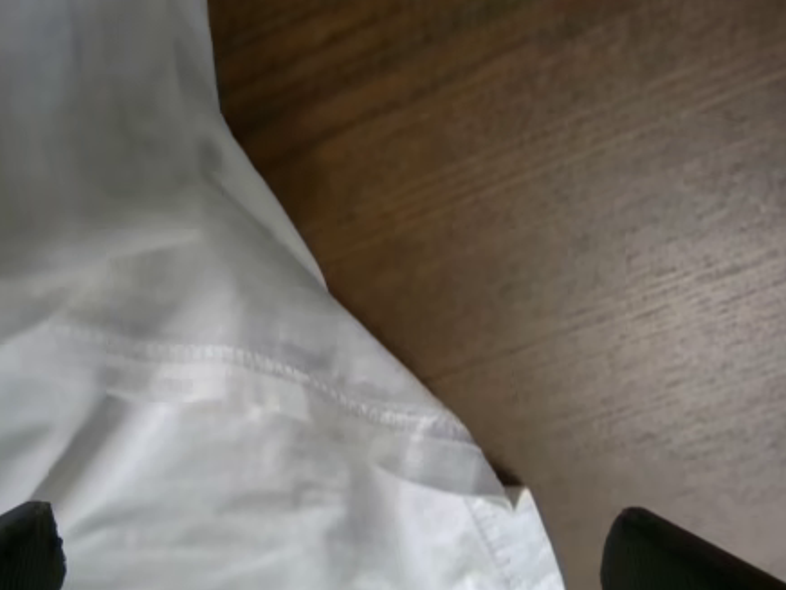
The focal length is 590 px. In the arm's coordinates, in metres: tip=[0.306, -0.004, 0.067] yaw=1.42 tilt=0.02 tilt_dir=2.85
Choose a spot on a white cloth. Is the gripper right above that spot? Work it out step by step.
White cloth: at (130, 376)
Going straight down, the gripper lands at: (332, 337)
Gap right in the image ≈ -0.059 m
Gap up in the image ≈ -0.013 m
Image right, in the arm's axes = (cos(yaw), sin(yaw)) = (cos(1.42), sin(1.42)) = (0.150, 0.989)
Image up, in the arm's axes = (-sin(yaw), cos(yaw)) = (-0.989, 0.150)
Move = gap right × image right + gap up × image up = -0.059 × (0.150, 0.989) + (-0.013) × (-0.989, 0.150) = (0.004, -0.060) m
Goal = tip + move = (0.306, -0.004) + (0.004, -0.060) = (0.310, -0.064) m
Distance to move = √(0.004² + (-0.060)²) = 0.060 m
Lined up (within 0.02 m)? 0.060 ≥ 0.02, so no
